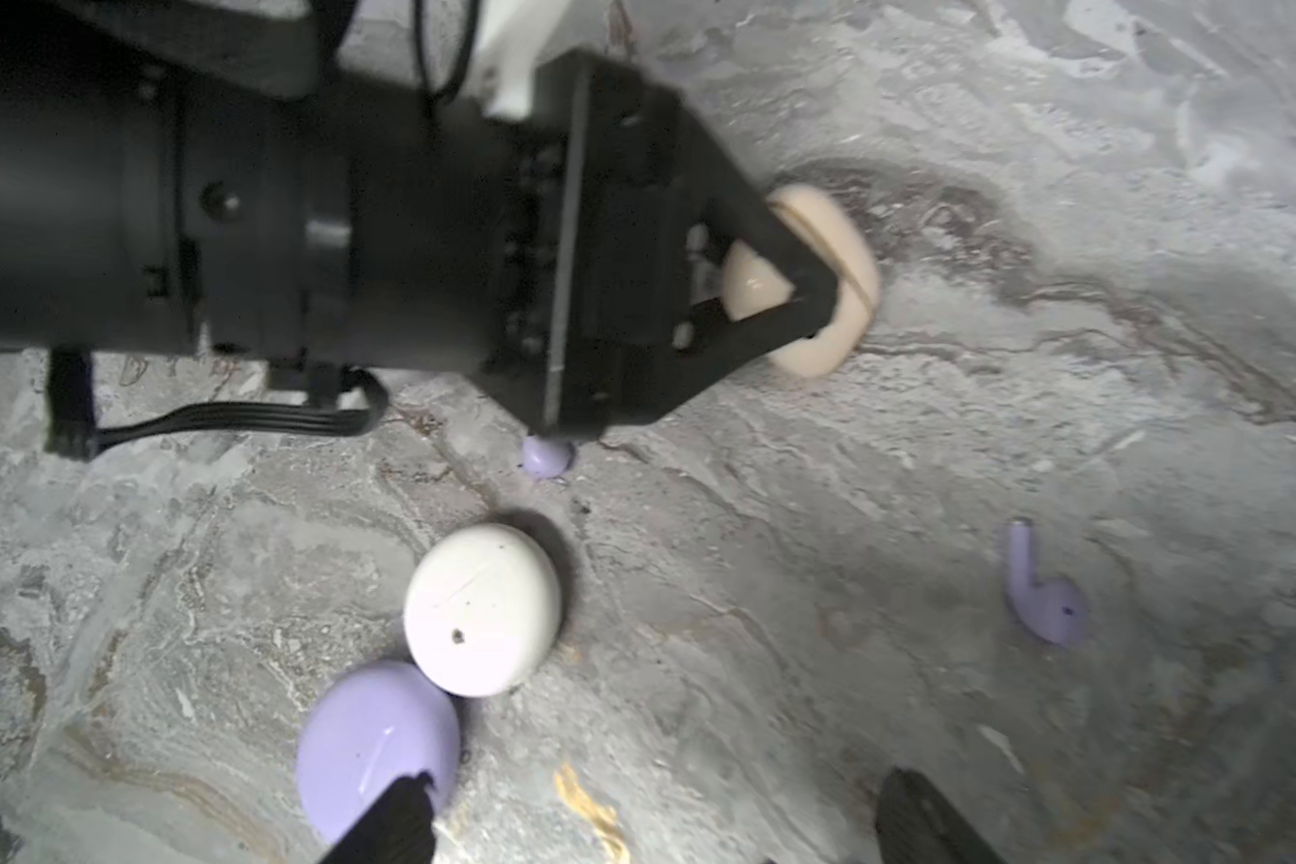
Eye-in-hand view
Which 3D move takes the lavender case at <373, 747> to the white case at <482, 606>, stated as camera left/right, up/down and forward/back distances?
3.0 centimetres right, then 3.7 centimetres up, then 0.7 centimetres forward

Is the white case at <482, 606> less broad than 3 centimetres? (Y/N)
N

